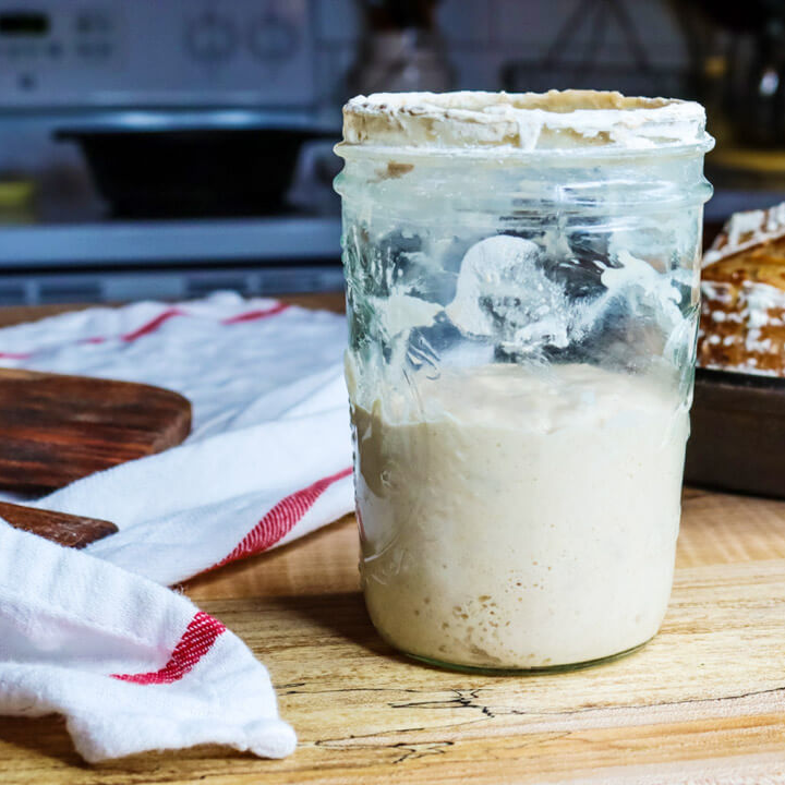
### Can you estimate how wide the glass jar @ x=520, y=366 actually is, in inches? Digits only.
3.2

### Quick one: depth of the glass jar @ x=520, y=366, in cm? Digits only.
45.4

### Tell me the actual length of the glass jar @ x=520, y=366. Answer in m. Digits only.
0.136

